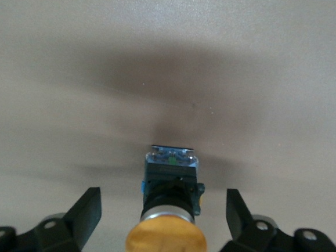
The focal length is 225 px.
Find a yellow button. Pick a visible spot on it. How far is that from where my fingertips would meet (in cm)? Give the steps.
Where the fingertips would meet: pixel (165, 195), depth ~ 16.4 cm
Yellow button: pixel (165, 237), depth ~ 9.6 cm
Forward = object depth - fingertip depth = 9.6 - 16.4 = -6.8 cm
Right of the fingertips ~ 0.4 cm
Down from the fingertips ~ -0.6 cm
Total distance = sqrt(forward**2 + right**2 + down**2) = sqrt((-6.8)**2 + 0.4**2 + (-0.6)**2) = 6.8 cm
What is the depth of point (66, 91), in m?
0.152
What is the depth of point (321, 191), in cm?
18.4
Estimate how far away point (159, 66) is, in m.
0.148
